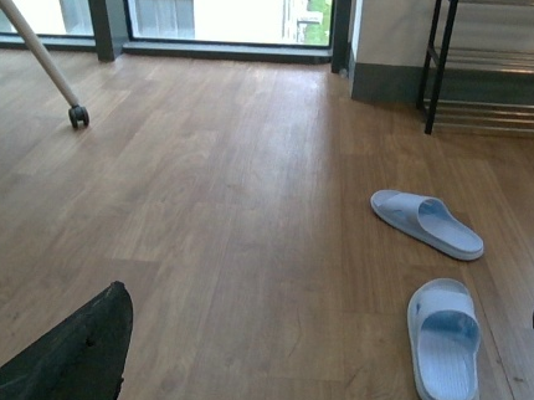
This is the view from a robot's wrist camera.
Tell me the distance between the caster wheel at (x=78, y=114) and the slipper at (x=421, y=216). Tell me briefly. ~36.9 inches
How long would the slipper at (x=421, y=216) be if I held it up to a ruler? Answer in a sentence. My estimate is 8.9 inches.
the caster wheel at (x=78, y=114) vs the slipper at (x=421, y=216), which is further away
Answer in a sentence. The caster wheel is further.
